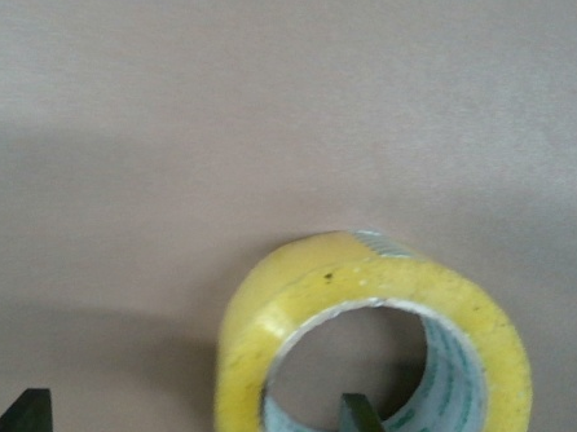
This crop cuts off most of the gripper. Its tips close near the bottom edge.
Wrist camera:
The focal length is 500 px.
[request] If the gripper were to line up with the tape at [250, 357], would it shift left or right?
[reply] right
